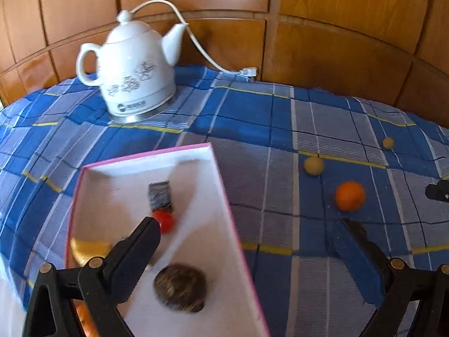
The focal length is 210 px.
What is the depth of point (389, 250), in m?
0.20
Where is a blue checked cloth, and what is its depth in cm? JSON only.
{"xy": [263, 129], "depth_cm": 33.7}
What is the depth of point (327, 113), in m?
0.39
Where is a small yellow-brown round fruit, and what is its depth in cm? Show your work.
Position in the image: (313, 165)
Edge pixels: (303, 165), (324, 165)
Size in the image = 324 - 303 = 21 px
Actual size ≈ 2.9 cm
Depth = focal length · actual size / size in the image = 210 · 2.9 / 21 = 29.0 cm
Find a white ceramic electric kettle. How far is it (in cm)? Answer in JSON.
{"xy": [136, 59], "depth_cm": 27.2}
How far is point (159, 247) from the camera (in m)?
0.19
